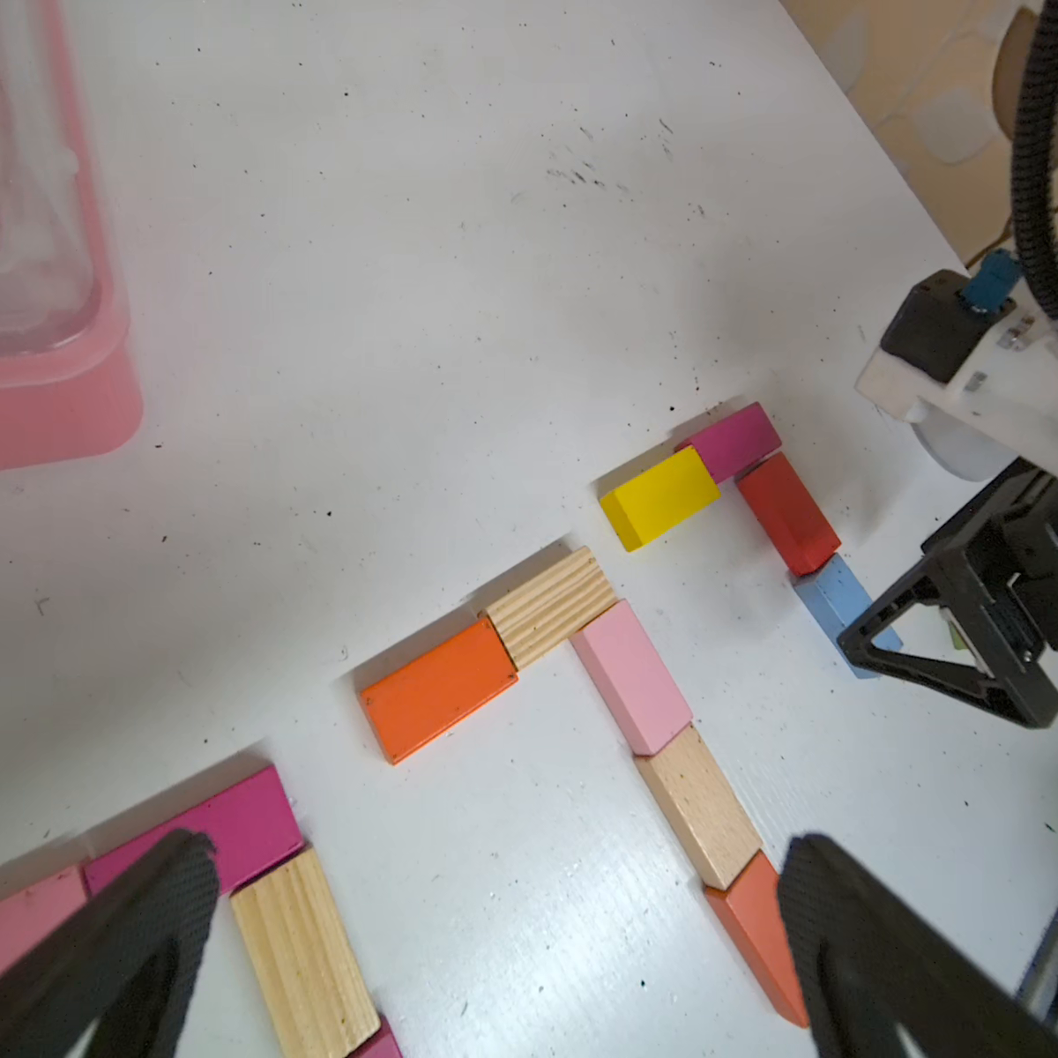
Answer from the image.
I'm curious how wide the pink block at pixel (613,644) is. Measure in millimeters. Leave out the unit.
31

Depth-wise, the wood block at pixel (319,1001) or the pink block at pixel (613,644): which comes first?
wood block

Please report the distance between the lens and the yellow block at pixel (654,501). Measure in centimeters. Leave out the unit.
29.7

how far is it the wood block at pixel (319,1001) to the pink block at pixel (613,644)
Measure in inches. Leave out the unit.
6.4

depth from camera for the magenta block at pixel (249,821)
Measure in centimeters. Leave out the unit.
20.0

